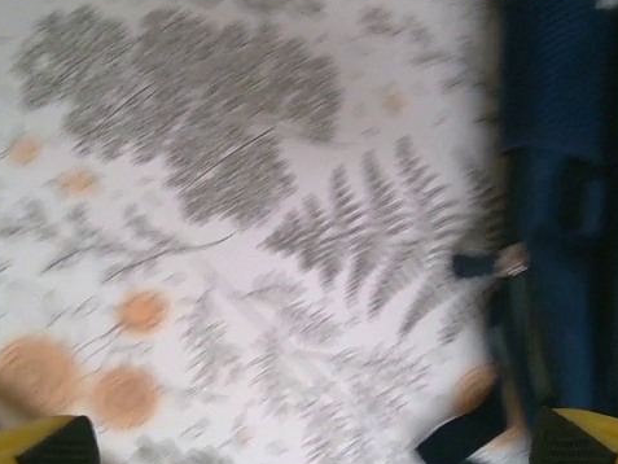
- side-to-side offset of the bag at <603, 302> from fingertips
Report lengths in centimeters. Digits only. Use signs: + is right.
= 12.6
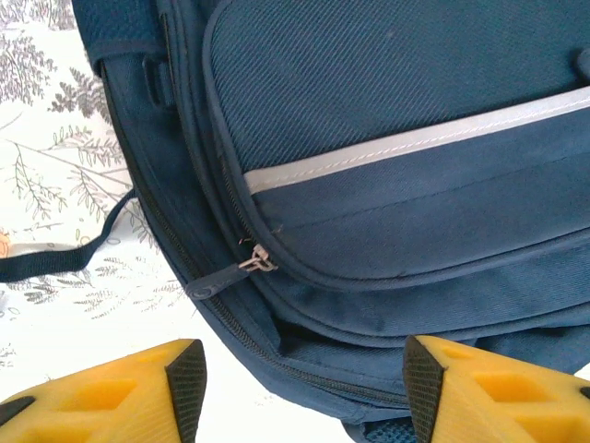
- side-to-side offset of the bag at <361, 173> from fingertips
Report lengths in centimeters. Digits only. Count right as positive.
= 2.5
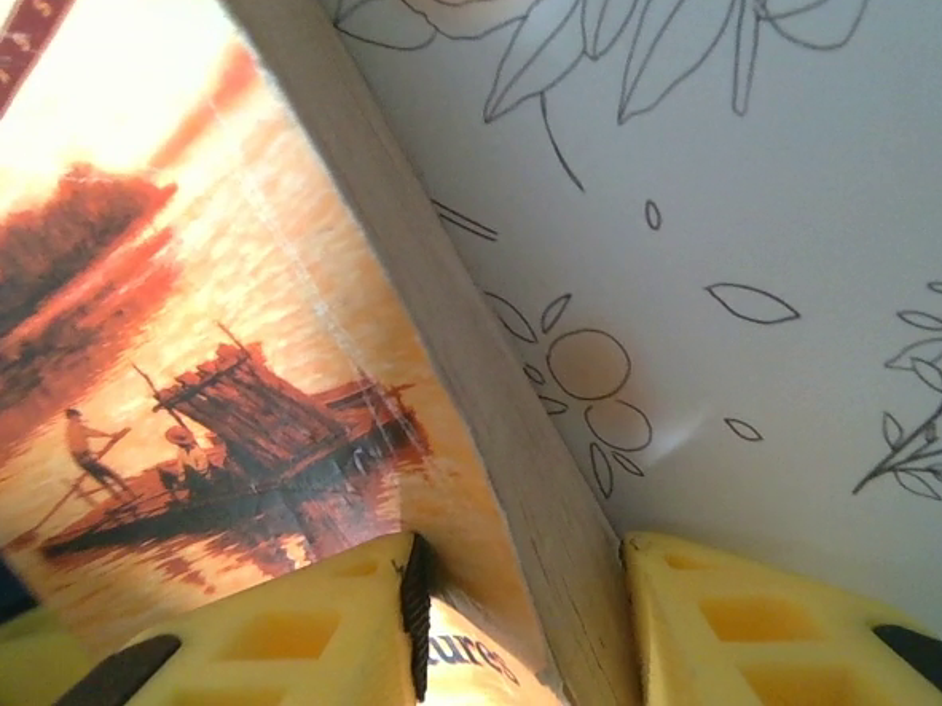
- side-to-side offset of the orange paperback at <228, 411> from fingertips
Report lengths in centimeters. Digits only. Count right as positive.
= -4.3
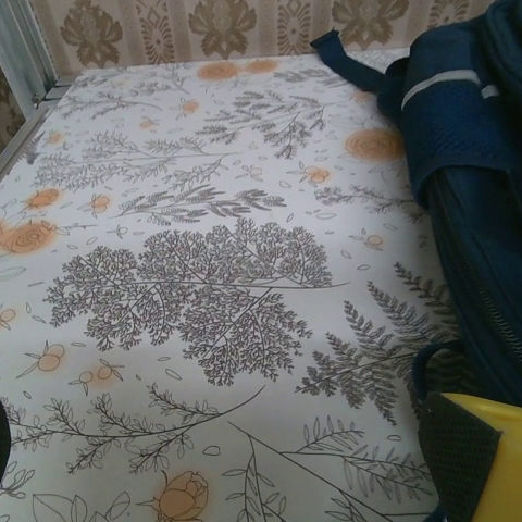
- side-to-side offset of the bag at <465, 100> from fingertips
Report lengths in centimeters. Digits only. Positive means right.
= 13.4
